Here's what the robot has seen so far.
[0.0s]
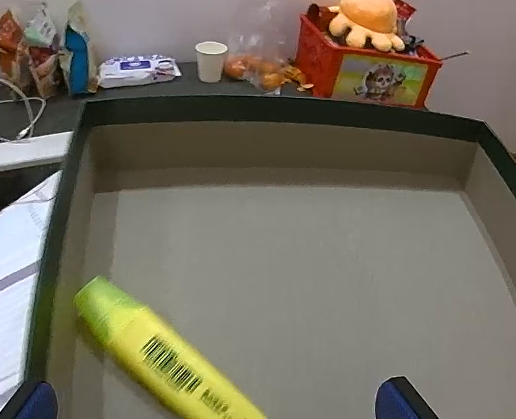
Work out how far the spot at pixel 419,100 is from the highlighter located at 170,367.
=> 1.062 m.
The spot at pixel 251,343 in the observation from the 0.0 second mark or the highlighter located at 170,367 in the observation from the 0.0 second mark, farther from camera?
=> The spot at pixel 251,343 in the observation from the 0.0 second mark.
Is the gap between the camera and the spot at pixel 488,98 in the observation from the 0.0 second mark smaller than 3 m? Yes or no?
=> Yes.
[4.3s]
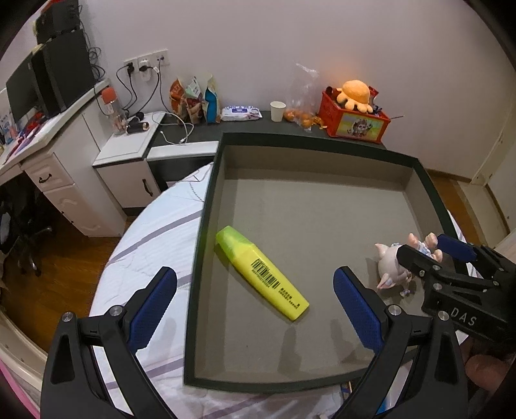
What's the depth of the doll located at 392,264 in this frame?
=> 0.150 m.
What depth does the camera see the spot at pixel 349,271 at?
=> 0.100 m.
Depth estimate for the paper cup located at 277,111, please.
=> 0.869 m.
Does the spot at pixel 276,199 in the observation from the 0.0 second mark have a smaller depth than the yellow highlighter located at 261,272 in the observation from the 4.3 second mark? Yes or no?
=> No.
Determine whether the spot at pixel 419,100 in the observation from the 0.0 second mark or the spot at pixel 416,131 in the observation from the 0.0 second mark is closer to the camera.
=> The spot at pixel 416,131 in the observation from the 0.0 second mark.
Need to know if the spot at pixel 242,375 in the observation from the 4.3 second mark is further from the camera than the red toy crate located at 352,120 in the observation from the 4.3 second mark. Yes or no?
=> No.
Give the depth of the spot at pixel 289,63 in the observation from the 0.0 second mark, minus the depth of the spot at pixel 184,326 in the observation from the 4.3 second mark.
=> 0.937 m.
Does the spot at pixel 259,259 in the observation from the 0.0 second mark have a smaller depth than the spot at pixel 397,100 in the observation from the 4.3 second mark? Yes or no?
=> Yes.
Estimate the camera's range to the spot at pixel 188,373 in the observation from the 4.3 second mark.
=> 0.087 m.
